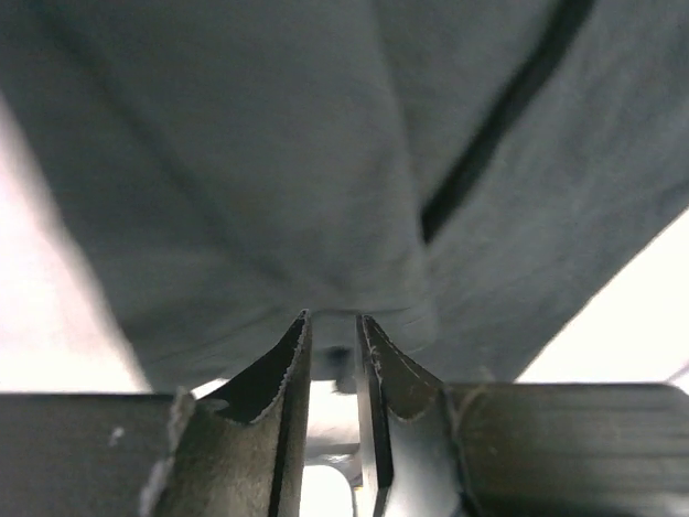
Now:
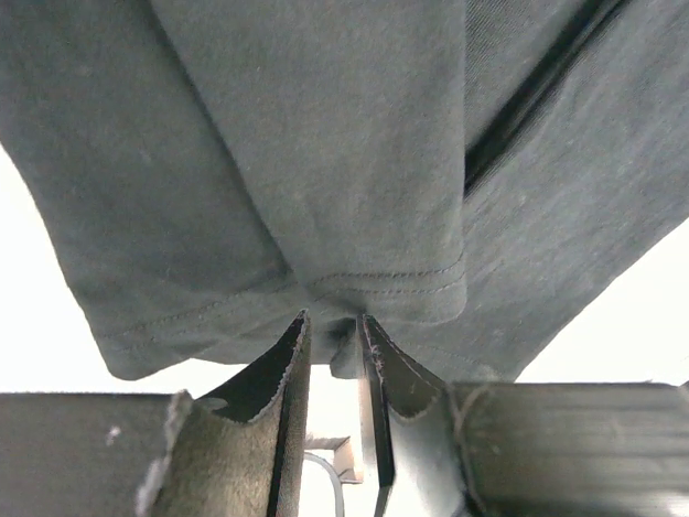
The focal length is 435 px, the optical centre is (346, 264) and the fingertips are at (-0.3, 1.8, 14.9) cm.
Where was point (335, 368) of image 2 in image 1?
[338, 383]
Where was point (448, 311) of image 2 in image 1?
[421, 340]
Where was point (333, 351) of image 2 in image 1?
[337, 368]
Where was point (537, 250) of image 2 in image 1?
[511, 277]
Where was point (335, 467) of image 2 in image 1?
[350, 472]
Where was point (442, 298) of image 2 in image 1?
[414, 330]
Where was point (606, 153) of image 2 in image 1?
[556, 197]
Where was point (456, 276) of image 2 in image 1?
[423, 311]
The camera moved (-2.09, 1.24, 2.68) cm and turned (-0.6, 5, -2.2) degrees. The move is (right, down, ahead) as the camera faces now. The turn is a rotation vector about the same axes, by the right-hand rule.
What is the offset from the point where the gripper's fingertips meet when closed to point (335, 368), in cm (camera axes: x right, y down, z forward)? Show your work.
Same point in image 1: (338, 383)
Lens distortion: small
With the camera's turn undone = (338, 383) rotated by (0.6, -5, 2.2) degrees = (295, 378)
Disparity in x = 295 − 335 = -40 px
Pixels from centre = 295 − 346 = -51 px
Depth = (focal length × move right − pixels from centre × move ahead) / disparity = (435 × (-2.09) − (-51) × 2.68) / (-40) = (-909.15 − (-136.68)) / (-40) = -772.47 / (-40) = 19.3 cm
Right of the camera = (x − centre x) × depth / focal length = (335 − 346) × 19.3 / 435 = -0.5 cm
Down from the camera = (y − centre y) × depth / focal length = (368 − 264) × 19.3 / 435 = 4.6 cm
Offset = (right, down, depth) − fingertips = (-0.5, 4.6, 19.3) − (-0.3, 1.8, 14.9) = (-0.2, 2.8, 4.4) cm
Is that point where the fingertips would close? no
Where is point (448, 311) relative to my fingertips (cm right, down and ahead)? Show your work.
Same point in image 1: (421, 340)
Lens distortion: small
With the camera's turn undone = (421, 340) rotated by (0.6, -5, 2.2) degrees = (379, 337)
Disparity in x = 379 − 448 = -69 px
Pixels from centre = 379 − 346 = 33 px
Depth = (focal length × move right − pixels from centre × move ahead) / disparity = (435 × (-2.09) − 33 × 2.68) / (-69) = (-909.15 − 88.44) / (-69) = -997.59 / (-69) = 14.5 cm
Right of the camera = (x − centre x) × depth / focal length = (448 − 346) × 14.5 / 435 = 3.4 cm
Down from the camera = (y − centre y) × depth / focal length = (311 − 264) × 14.5 / 435 = 1.6 cm
Offset = (right, down, depth) − fingertips = (3.4, 1.6, 14.5) − (-0.3, 1.8, 14.9) = (3.7, -0.2, -0.4) cm
Is that point where the fingertips would close? maybe
